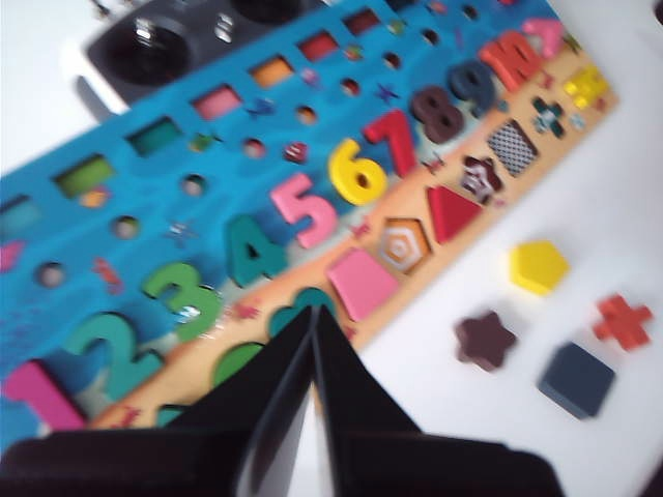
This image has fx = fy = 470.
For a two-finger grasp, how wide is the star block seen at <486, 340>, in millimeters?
Around 32 millimeters across.
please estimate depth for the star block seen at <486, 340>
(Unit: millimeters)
Approximately 263 millimeters.
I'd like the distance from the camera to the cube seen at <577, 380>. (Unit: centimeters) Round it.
Its depth is about 26 centimeters.
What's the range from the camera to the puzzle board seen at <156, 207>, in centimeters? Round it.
23 centimeters from the camera.
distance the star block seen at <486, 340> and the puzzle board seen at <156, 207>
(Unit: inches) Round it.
The distance is about 7 inches.
